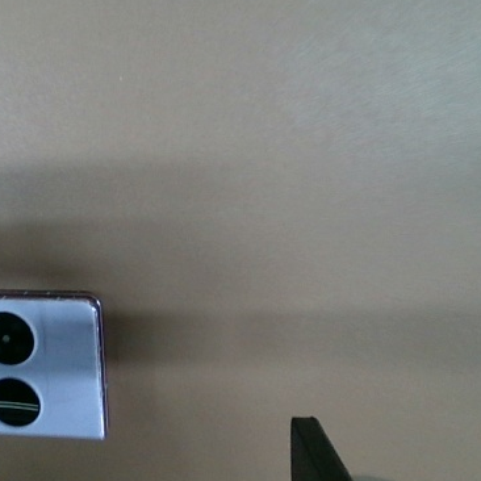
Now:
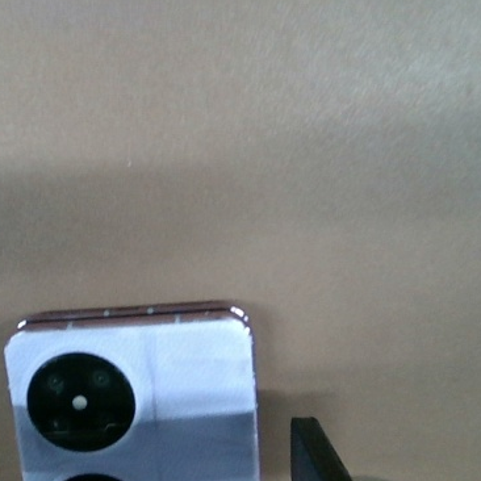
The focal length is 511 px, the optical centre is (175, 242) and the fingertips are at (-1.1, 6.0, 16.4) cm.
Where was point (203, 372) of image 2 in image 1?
[69, 328]
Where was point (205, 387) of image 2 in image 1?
[71, 336]
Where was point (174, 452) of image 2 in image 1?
[54, 370]
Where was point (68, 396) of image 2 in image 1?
[0, 334]
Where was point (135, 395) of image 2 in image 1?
[34, 337]
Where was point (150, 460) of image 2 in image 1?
[42, 373]
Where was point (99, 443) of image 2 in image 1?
[16, 361]
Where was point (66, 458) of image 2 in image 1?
out of view
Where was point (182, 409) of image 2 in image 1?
[59, 347]
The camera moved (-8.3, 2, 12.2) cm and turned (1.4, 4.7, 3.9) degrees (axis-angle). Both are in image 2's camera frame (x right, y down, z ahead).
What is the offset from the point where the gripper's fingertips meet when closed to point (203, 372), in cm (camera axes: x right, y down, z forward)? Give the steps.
In image 1: (69, 328)
Lens distortion: small
Corrected for the turn = (69, 328) rotated by (-1.4, -4.7, -3.9) degrees = (31, 351)
Parallax in x = 31 - 203 = -172 px
Pixels from centre = 31 - 175 = -144 px
Depth = (focal length · move right - pixels from centre · move ahead) / parallax = (511 · (-8.3) - (-144) · 12.2) / (-172) = (-4241.3 - (-1756.8)) / (-172) = -2484.5 / (-172) = 14.4 cm
Right of the camera = (x - centre x) · depth / focal length = (203 - 175) · 14.4 / 511 = 0.8 cm
Down from the camera = (y - centre y) · depth / focal length = (372 - 242) · 14.4 / 511 = 3.7 cm
From the fingertips = (right, down, depth) - fingertips = (0.8, 3.7, 14.4) - (-1.1, 6.0, 16.4) = (1.9, -2.3, -2.0) cm
Would closing now pinch that exact spot? no
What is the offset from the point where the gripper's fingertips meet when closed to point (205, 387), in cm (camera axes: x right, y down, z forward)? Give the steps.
In image 1: (71, 336)
Lens distortion: small
Corrected for the turn = (71, 336) rotated by (-1.4, -4.7, -3.9) degrees = (33, 359)
Parallax in x = 33 - 205 = -172 px
Pixels from centre = 33 - 175 = -142 px
Depth = (focal length · move right - pixels from centre · move ahead) / parallax = (511 · (-8.3) - (-142) · 12.2) / (-172) = (-4241.3 - (-1732.4)) / (-172) = -2508.9 / (-172) = 14.6 cm
Right of the camera = (x - centre x) · depth / focal length = (205 - 175) · 14.6 / 511 = 0.9 cm
Down from the camera = (y - centre y) · depth / focal length = (387 - 242) · 14.6 / 511 = 4.1 cm
From the fingertips = (right, down, depth) - fingertips = (0.9, 4.1, 14.6) - (-1.1, 6.0, 16.4) = (2.0, -1.9, -1.8) cm
Would closing now pinch that exact spot? no
